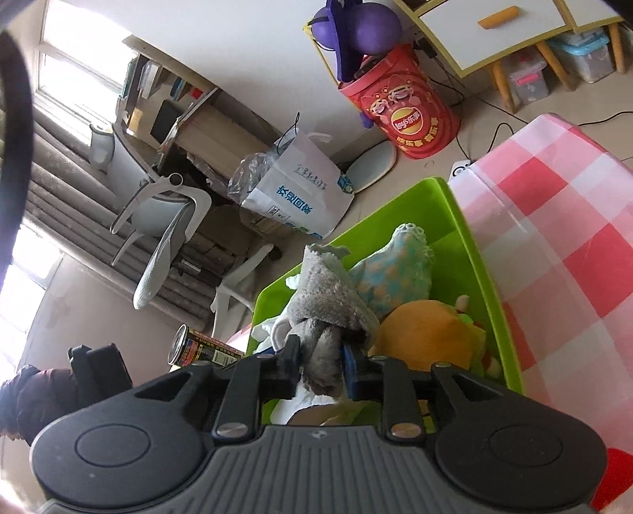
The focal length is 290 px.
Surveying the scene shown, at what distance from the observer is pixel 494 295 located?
0.454 feet

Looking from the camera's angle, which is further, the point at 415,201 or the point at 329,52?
the point at 329,52

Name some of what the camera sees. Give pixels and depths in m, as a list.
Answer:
- bin [480, 269]: 0.151 m
- teal patterned soft toy [399, 273]: 0.199 m
- pink checked tablecloth [554, 245]: 0.172 m
- orange plush [427, 332]: 0.147 m

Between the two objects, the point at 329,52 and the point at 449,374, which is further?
the point at 329,52

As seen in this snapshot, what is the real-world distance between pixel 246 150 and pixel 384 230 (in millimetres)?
1163

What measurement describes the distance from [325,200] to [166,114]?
3.619ft

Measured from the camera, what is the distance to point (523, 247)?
0.195 m

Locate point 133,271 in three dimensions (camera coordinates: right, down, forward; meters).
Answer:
(-1.026, -0.014, 1.401)

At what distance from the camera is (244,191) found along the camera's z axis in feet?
3.535

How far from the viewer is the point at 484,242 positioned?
229 millimetres

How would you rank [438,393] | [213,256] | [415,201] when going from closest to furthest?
[438,393] < [415,201] < [213,256]

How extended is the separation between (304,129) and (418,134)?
0.564m

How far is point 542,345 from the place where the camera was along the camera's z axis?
15.1 centimetres

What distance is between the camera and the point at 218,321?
1.308m

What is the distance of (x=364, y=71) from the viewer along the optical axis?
69.6cm

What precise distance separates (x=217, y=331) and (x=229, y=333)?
76 mm

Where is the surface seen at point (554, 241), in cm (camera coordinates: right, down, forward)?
(18.2, -2.6, 17.3)

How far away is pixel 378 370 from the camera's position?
0.095 meters
